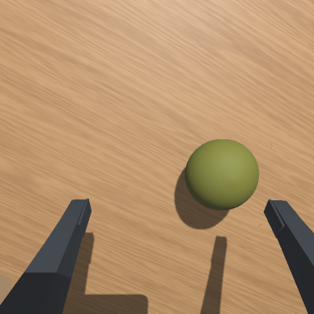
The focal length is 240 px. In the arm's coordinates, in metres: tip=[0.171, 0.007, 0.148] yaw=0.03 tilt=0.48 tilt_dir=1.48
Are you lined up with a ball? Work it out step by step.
Ball: pixel (222, 174)
Spot straight below the gripper: (167, 185)
Gap right in the image ≈ 0.024 m
Gap up in the image ≈ 0.014 m
Image right, in the arm's axes = (cos(yaw), sin(yaw)) = (cos(0.03), sin(0.03)) = (1.000, 0.030)
Image up, in the arm's axes = (-sin(yaw), cos(yaw)) = (-0.030, 1.000)
Move = gap right × image right + gap up × image up = 0.024 × (1.000, 0.030) + 0.014 × (-0.030, 1.000) = (0.024, 0.015) m
Target = tip + move = (0.171, 0.007) + (0.024, 0.015) = (0.195, 0.022) m
Length of the move = √(0.024² + 0.015²) = 0.028 m
Lined up (within 0.02 m)? 0.028 ≥ 0.02, so no
